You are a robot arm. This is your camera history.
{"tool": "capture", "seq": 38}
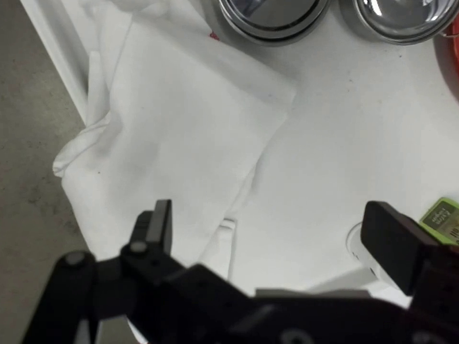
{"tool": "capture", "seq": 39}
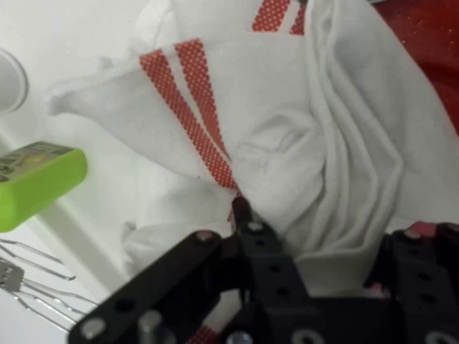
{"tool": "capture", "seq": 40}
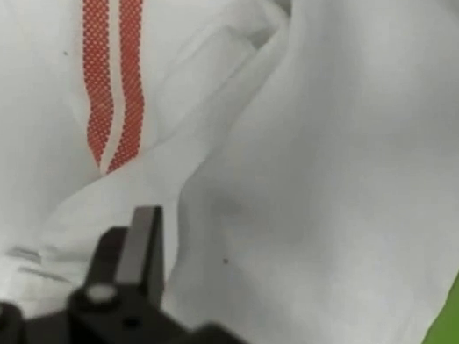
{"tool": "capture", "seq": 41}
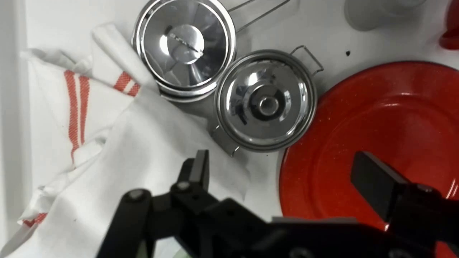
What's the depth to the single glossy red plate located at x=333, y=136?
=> Approximately 0.290m.
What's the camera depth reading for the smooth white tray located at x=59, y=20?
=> Approximately 0.265m.
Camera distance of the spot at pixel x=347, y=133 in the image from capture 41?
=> Approximately 0.290m.
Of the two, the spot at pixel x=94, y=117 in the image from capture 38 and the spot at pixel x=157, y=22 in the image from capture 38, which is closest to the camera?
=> The spot at pixel x=157, y=22 in the image from capture 38.
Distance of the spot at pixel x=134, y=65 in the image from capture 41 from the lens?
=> Approximately 0.240m.
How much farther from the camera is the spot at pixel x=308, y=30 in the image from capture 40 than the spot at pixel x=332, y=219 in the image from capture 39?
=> 0.084m.
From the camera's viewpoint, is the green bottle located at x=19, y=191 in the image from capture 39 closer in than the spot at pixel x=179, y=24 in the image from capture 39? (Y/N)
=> N.
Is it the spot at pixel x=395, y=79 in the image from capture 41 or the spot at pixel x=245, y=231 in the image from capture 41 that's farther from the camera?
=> The spot at pixel x=395, y=79 in the image from capture 41.
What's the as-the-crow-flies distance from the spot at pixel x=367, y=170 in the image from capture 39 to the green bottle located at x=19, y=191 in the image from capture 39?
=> Approximately 0.174m.
